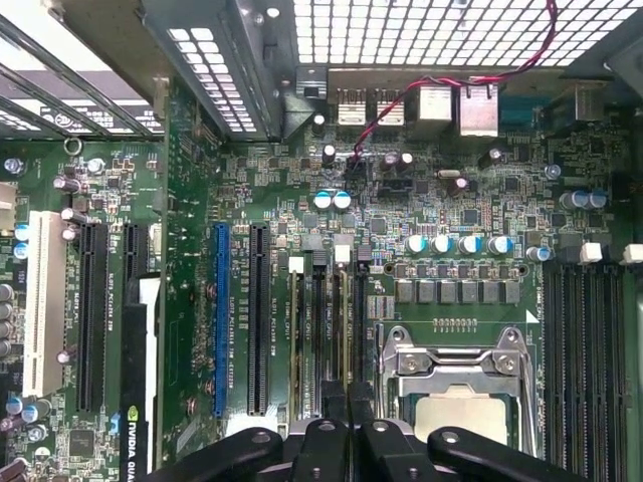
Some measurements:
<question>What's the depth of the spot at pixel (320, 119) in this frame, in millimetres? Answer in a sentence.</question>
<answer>The depth of the spot at pixel (320, 119) is 190 millimetres.</answer>
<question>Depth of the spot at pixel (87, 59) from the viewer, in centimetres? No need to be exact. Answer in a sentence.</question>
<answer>Along the camera's viewing axis, the spot at pixel (87, 59) is 12 centimetres out.</answer>
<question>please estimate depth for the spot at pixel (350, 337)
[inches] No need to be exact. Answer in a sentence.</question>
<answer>Along the camera's viewing axis, the spot at pixel (350, 337) is 8 inches out.</answer>
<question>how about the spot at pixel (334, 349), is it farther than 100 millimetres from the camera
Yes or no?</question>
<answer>Yes</answer>
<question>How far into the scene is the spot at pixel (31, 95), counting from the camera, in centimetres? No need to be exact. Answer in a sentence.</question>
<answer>The distance between the lens and the spot at pixel (31, 95) is 15 centimetres.</answer>
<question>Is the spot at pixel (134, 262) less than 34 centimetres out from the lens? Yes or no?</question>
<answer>Yes</answer>
